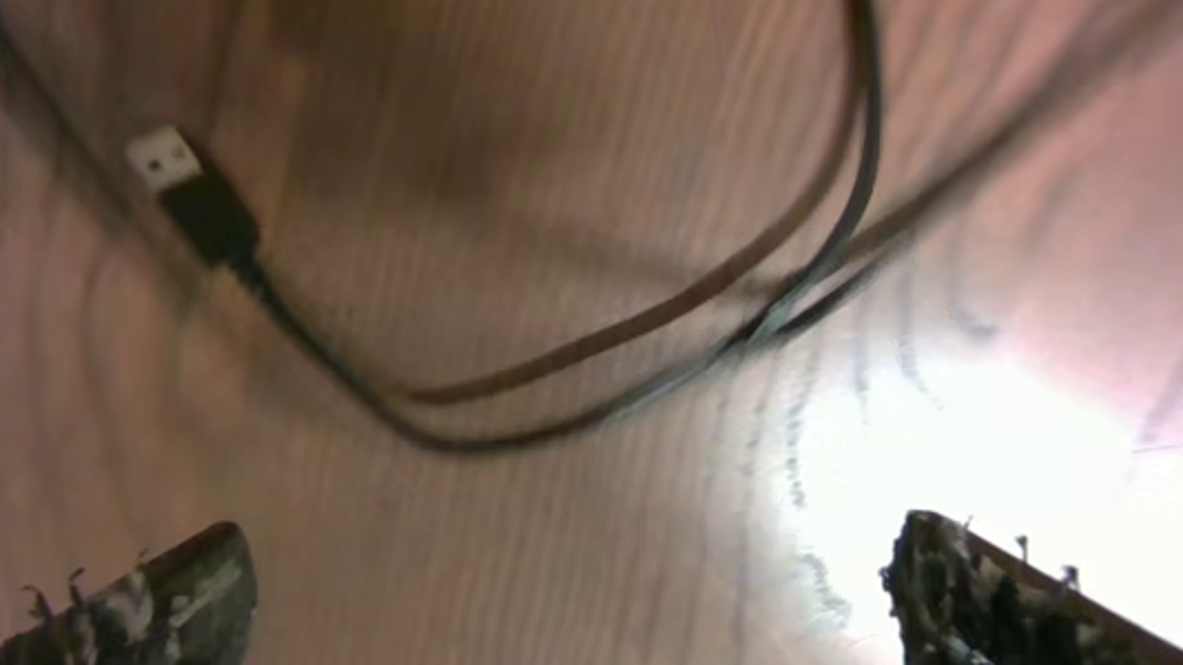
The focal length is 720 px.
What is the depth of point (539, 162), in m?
0.182
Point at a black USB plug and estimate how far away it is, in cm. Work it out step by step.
Pixel: (198, 198)
Edge pixels: (149, 134), (244, 260)
Apparent size = √((244 − 149)² + (260 − 134)²) = 158 px
Real size ≈ 3.9 cm
Depth = focal length × real size ÷ apparent size = 720 × 3.9 ÷ 158 = 17.8 cm
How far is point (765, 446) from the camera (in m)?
0.199
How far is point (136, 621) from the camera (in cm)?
7.6
